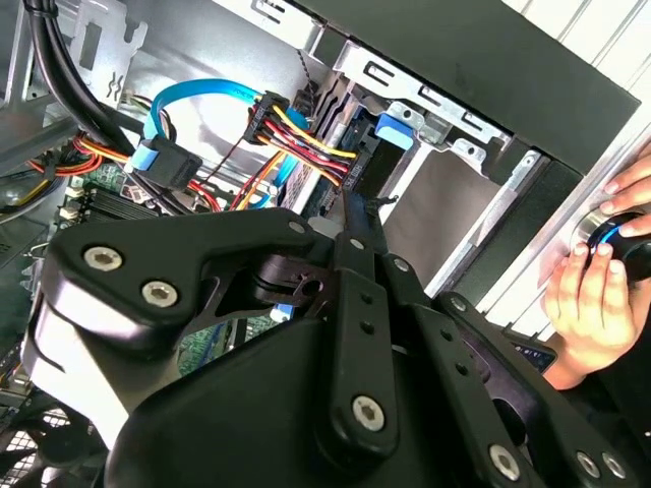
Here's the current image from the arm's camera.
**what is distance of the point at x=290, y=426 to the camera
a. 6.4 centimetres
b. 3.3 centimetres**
a. 6.4 centimetres

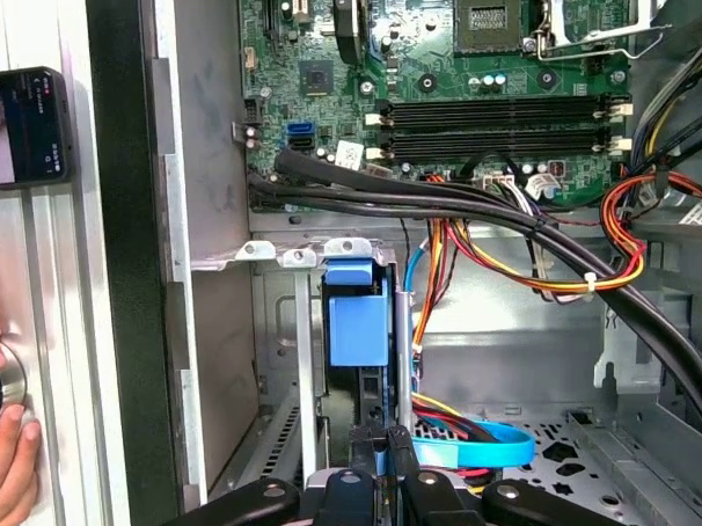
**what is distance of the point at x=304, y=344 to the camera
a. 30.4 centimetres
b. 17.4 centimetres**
b. 17.4 centimetres

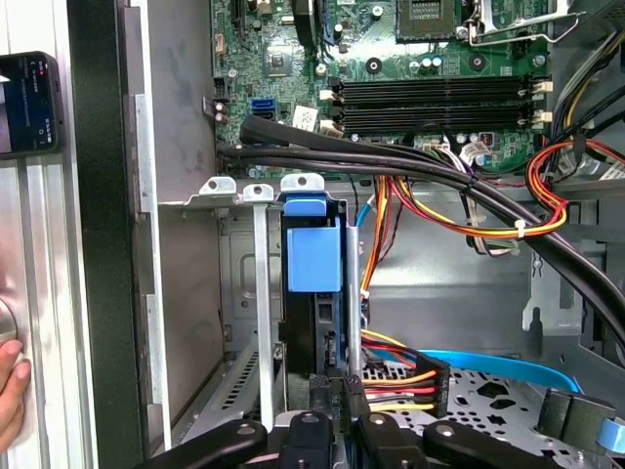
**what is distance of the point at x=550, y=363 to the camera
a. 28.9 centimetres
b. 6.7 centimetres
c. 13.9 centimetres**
a. 28.9 centimetres

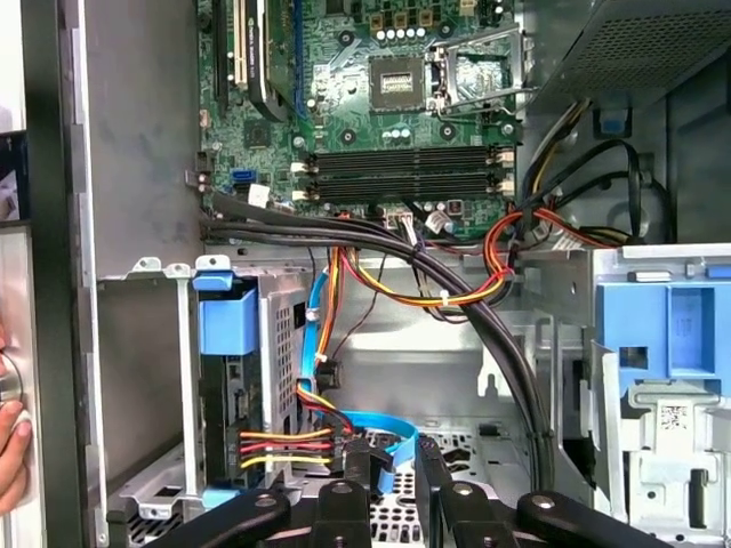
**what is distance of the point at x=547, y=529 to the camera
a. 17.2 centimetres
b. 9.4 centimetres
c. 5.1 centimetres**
b. 9.4 centimetres

